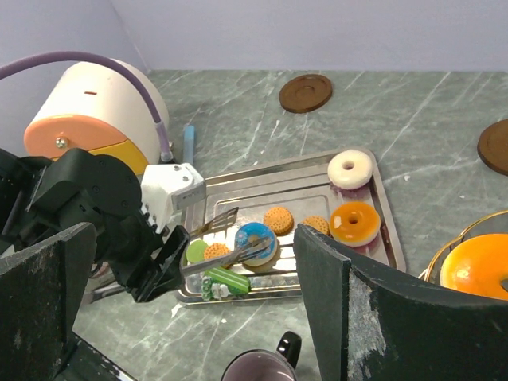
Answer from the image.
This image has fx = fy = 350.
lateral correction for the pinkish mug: right
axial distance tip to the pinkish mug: 2 cm
